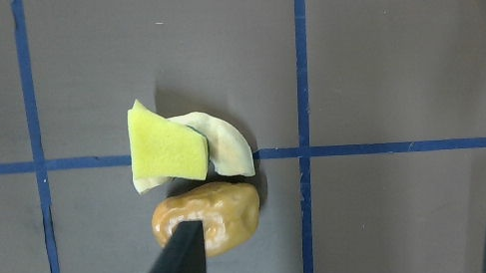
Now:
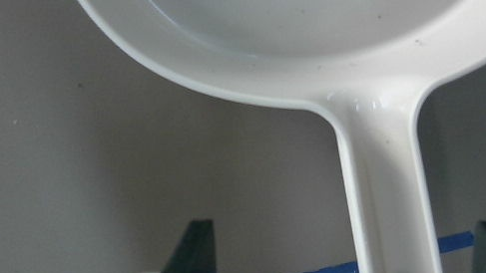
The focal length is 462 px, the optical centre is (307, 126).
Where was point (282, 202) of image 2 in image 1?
out of view
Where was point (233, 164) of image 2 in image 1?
out of view
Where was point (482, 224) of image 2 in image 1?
on the gripper
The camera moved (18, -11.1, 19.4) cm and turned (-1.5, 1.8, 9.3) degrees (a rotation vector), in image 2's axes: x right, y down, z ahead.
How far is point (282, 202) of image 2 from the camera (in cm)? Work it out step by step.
Match in image 1: out of view, so can't triangulate
Estimated depth ≈ 24.2 cm
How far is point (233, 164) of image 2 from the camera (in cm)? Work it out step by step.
Match in image 1: out of view, so can't triangulate
Estimated depth ≈ 23.6 cm
